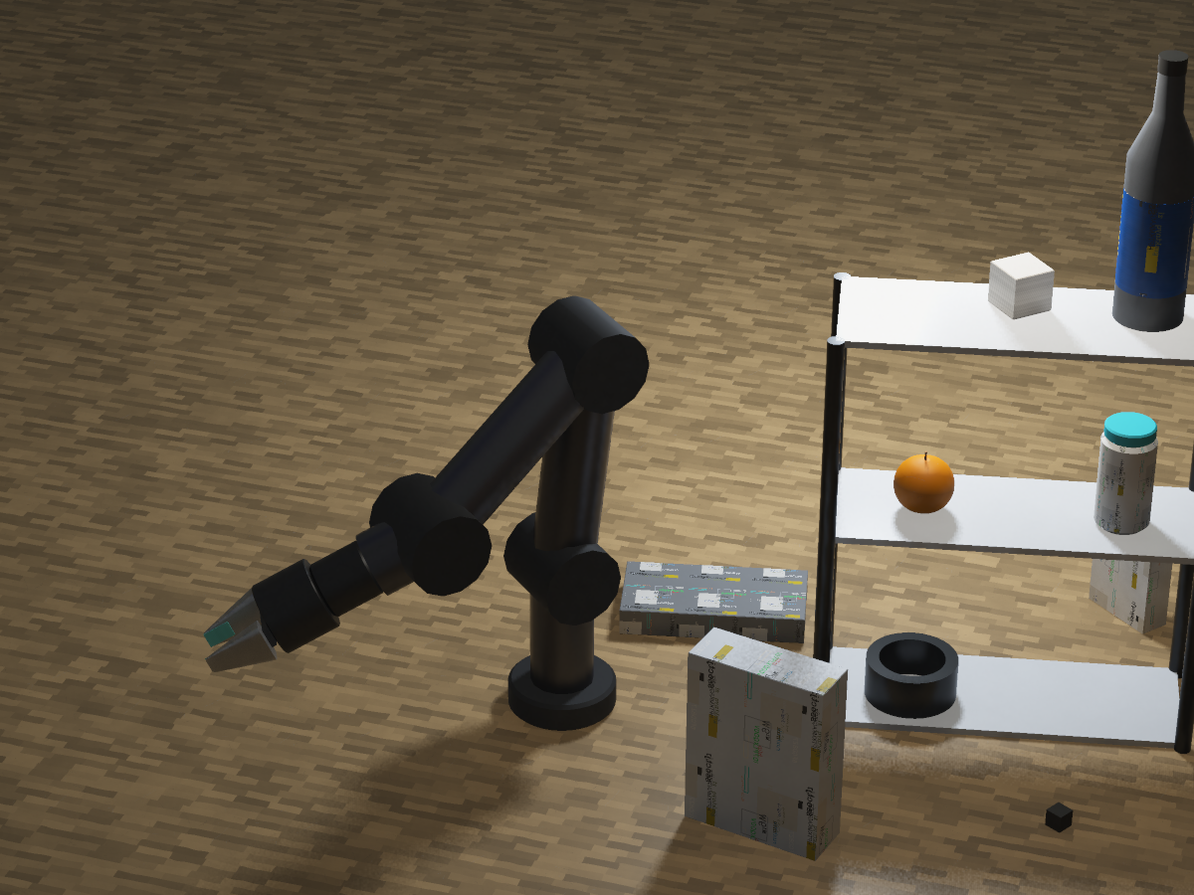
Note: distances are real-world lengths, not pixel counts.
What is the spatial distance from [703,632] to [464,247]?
3.569 ft

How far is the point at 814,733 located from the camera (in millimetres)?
3372

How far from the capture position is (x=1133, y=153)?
11.063 ft

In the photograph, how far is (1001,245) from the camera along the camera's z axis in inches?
186.56

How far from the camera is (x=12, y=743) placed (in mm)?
3633

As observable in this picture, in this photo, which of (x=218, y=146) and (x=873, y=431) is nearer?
(x=873, y=431)

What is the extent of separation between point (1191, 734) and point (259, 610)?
1.052m

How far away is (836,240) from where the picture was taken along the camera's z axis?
4.751 meters

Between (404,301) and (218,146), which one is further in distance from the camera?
(218,146)

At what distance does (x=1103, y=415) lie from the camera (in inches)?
169.19

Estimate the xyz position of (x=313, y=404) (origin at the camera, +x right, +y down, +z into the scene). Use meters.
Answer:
(-0.377, -0.058, 4.315)

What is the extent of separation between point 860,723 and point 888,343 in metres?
0.487

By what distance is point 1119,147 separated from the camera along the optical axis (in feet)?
16.527

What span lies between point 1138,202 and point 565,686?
845mm

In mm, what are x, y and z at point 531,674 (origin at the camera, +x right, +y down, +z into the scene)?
(-74, 258, 3679)

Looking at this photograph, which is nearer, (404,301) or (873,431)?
(873,431)

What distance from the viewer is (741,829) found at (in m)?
3.484
